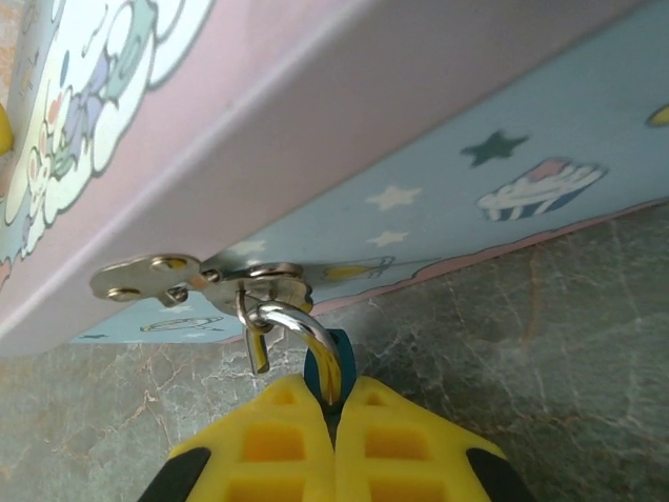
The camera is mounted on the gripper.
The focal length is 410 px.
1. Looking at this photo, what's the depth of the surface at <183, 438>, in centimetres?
approx. 16.9 centimetres
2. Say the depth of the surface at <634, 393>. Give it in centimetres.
approx. 7.0 centimetres
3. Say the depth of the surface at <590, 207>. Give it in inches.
approx. 2.8 inches
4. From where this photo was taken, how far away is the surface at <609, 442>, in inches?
approx. 2.8 inches
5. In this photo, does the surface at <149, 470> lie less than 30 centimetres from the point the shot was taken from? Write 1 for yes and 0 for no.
1
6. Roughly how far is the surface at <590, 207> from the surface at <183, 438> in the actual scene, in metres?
approx. 0.169 metres
